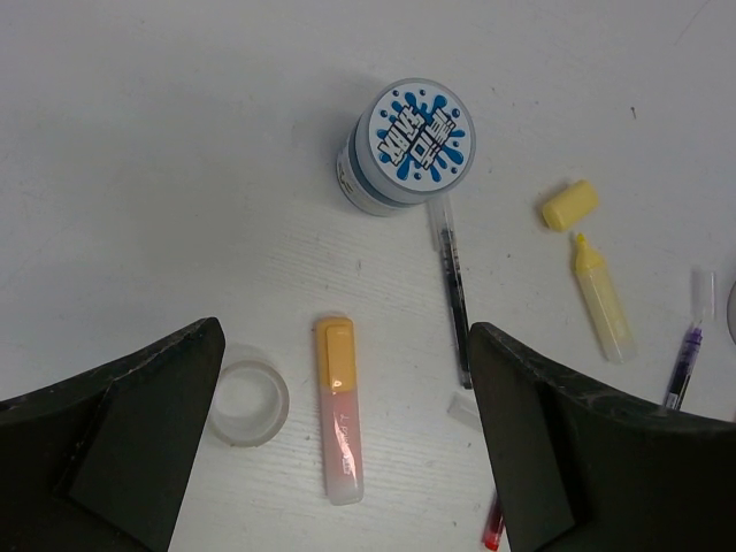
<question>is the spot at (242, 408) more distant from the lens than the spot at (556, 536)
(yes/no)</question>
<answer>yes</answer>
<question>Quick one: how much further out is the spot at (285, 162) than the spot at (401, 145) in m? A rough figure will do. Tell me briefly.</question>
<answer>Around 0.05 m deeper.</answer>
<question>Camera distance of the spot at (268, 519) in m? A rough figure will do. Tell me briefly.</question>
<answer>Depth: 0.28 m.</answer>
